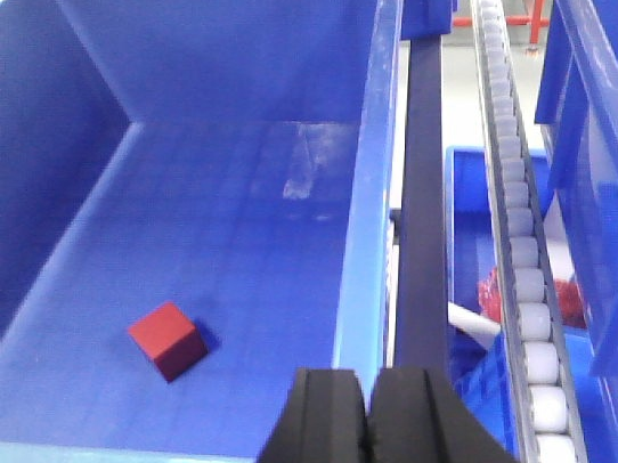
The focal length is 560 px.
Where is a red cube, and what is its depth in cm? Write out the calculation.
Location: (165, 334)
Opposite edges: (150, 314), (190, 366)
Span in the image = sqrt((190 - 150)^2 + (366 - 314)^2) = 66 px
Physical span: about 4.8 cm
Depth = focal length * physical span / span in the image = 560 * 4.8 / 66 = 40.7 cm
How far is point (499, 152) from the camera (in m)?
0.595
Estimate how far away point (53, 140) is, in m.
0.538
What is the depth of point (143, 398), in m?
0.397
